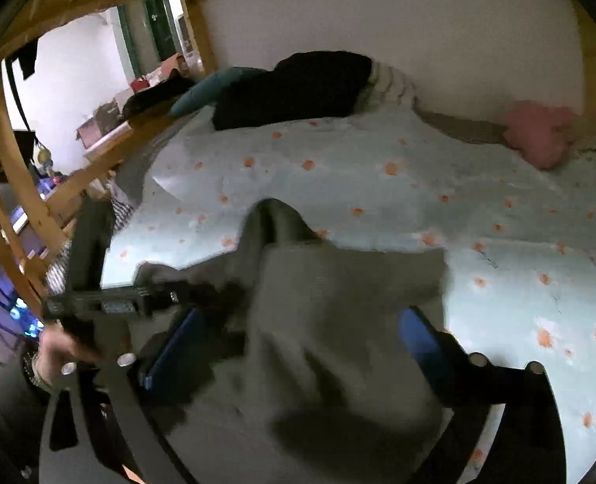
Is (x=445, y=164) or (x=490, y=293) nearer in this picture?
(x=490, y=293)

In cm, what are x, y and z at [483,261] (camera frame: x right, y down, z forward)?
(28.7, 3.1, 29.9)

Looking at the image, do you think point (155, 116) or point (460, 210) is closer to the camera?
point (460, 210)

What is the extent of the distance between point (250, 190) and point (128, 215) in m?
0.501

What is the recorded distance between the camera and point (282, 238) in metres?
0.298

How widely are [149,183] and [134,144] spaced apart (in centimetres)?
40.2

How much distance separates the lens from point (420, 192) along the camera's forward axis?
40.9 cm

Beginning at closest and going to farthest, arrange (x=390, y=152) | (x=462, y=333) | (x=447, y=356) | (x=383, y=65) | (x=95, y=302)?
(x=447, y=356) → (x=95, y=302) → (x=462, y=333) → (x=390, y=152) → (x=383, y=65)

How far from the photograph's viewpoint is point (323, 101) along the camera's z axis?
0.582 m

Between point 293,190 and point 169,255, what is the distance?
0.299 m

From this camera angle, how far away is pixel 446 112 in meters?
0.771

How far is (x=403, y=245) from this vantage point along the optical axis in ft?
1.165

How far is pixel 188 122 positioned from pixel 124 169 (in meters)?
0.297

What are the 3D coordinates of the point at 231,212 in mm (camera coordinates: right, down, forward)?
(-146, -64, 519)

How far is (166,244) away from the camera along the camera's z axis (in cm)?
50.7

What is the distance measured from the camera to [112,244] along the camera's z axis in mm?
574

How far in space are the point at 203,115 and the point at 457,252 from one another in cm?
86.1

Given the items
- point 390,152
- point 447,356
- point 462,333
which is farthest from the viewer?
point 390,152

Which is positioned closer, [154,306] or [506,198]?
[154,306]

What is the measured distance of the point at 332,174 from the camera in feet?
1.465

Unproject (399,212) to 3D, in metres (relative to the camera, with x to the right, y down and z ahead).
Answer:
(0.174, -0.051, 0.392)

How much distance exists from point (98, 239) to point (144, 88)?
6.938 ft

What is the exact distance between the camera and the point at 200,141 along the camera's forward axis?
62.4cm
